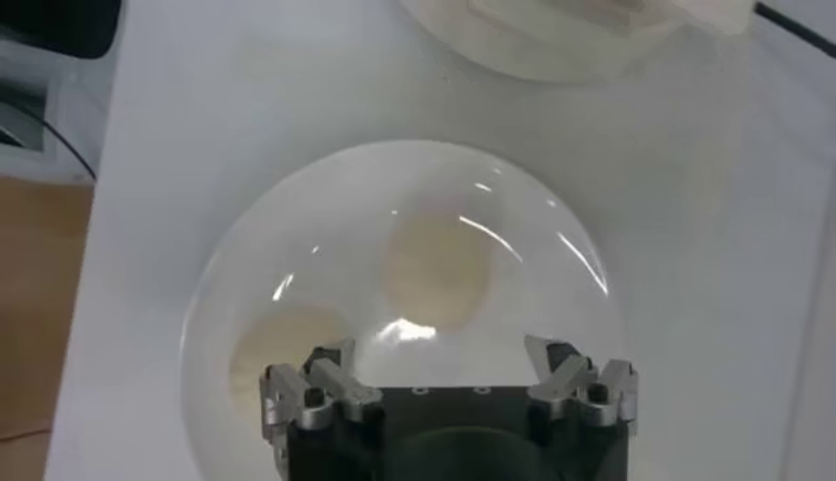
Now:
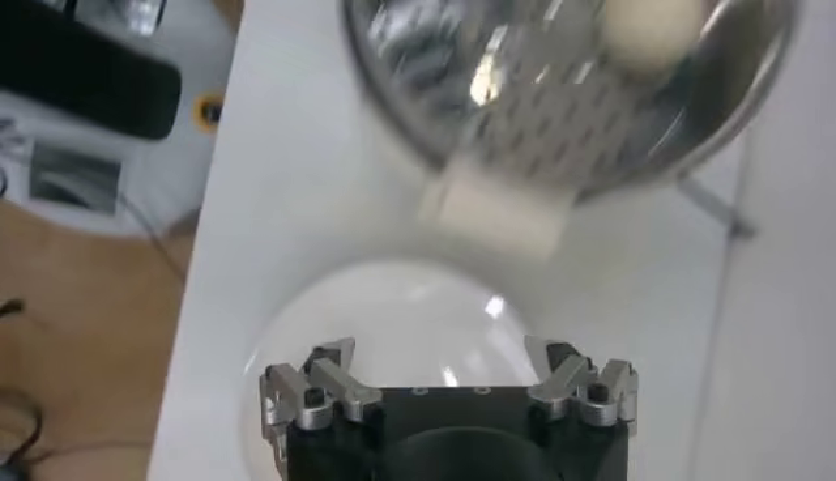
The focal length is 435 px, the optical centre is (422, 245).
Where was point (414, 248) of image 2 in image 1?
[438, 132]
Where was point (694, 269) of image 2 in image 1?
[799, 173]
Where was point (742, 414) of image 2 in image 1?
out of view
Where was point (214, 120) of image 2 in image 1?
hidden
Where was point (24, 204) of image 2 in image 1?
out of view
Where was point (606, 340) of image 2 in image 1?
[690, 264]
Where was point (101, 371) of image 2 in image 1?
[42, 347]
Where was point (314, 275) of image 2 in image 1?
[294, 166]
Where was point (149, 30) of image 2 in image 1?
out of view
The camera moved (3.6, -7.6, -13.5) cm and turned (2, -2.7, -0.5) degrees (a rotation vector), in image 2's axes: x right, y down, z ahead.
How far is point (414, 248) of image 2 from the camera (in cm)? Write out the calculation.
Match in image 1: (438, 132)
Lens distortion: small
Corrected for the turn = (438, 132) rotated by (-2, 2.7, 0.5) degrees = (459, 148)
Disparity in y = 148 - 248 = -100 px
Pixels from centre = 148 - 245 = -97 px
Depth = (focal length * move down - pixels from centre * move ahead) / disparity = (435 * (-7.6) - (-97) * (-13.5)) / (-100) = (-3306 - 1309.5) / (-100) = -4615.5 / (-100) = 46.2 cm
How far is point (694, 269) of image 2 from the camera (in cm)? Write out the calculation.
Match in image 1: (799, 173)
Lens distortion: small
Corrected for the turn = (799, 173) rotated by (-2, 2.7, 0.5) degrees = (835, 189)
Disparity in x = 835 - 694 = 141 px
Pixels from centre = 835 - 422 = 413 px
Depth = (focal length * move right - pixels from centre * move ahead) / disparity = (435 * 3.6 - 413 * (-13.5)) / 141 = (1566 - (-5575.5)) / 141 = 7141.5 / 141 = 50.6 cm
